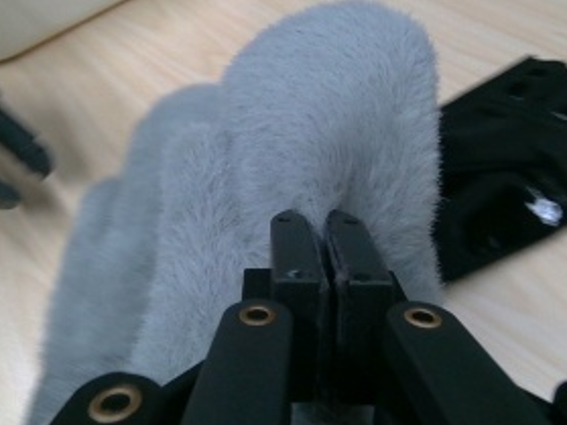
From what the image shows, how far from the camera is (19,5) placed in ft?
1.040

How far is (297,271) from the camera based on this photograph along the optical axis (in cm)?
7.9

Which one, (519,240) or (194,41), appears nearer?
(519,240)

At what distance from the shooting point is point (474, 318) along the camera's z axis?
0.650 feet

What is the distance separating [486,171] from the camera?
0.222 m

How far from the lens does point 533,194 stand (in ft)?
0.712

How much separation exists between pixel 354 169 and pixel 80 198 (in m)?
0.188

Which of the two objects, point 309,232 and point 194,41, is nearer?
point 309,232

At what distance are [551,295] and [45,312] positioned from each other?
0.239 metres

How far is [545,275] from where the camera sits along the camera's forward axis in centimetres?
20.7

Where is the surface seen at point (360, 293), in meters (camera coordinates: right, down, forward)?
(0.013, 0.014, 0.075)

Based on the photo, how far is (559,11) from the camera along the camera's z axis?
30.6cm

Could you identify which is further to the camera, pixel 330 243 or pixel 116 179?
pixel 116 179

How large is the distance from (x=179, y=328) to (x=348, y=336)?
0.070 metres

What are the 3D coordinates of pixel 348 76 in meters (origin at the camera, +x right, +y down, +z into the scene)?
(0.019, -0.041, 0.133)

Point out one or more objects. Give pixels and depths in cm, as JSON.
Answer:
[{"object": "black fingered glove", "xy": [549, 141], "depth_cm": 23.1}]

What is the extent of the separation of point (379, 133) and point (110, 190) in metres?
0.170

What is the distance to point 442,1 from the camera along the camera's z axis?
1.063 ft
